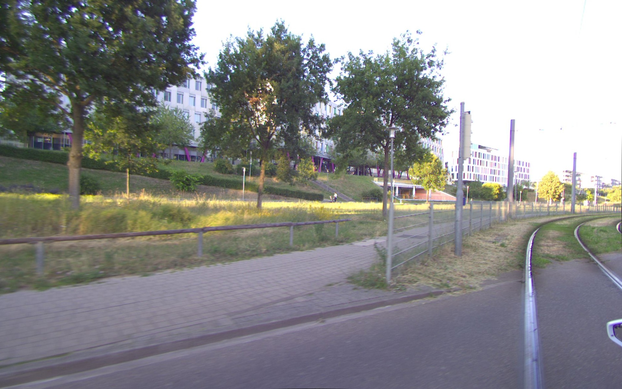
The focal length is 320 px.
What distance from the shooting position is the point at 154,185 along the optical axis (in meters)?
44.2

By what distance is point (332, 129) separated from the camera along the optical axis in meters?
19.5

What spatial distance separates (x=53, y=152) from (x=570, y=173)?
6198cm

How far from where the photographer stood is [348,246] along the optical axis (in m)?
8.53

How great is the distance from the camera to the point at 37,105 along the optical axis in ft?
40.6

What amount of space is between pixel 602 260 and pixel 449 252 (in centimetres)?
380

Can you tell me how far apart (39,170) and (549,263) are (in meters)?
50.3

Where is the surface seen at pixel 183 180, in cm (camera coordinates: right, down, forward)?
(-1858, -231, 4553)

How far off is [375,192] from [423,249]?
60.1 meters

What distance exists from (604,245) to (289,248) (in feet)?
31.6

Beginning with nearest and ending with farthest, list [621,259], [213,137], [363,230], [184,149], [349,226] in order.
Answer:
[621,259], [363,230], [349,226], [213,137], [184,149]

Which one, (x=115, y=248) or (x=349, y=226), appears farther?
(x=349, y=226)

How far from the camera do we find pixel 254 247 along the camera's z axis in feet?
24.7

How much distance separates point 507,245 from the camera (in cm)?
935

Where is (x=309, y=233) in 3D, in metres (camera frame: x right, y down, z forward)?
(-0.12, 1.08, 9.70)

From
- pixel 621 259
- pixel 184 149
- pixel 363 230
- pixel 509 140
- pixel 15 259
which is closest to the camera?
pixel 15 259

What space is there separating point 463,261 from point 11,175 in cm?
4814

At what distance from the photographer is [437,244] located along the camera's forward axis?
7.82 metres

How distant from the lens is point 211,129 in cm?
1647

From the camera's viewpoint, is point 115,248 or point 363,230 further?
point 363,230

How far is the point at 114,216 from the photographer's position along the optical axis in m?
8.39

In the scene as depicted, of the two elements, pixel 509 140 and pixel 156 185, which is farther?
pixel 156 185

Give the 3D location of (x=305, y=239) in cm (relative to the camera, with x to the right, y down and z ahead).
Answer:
(-23, 116, 903)
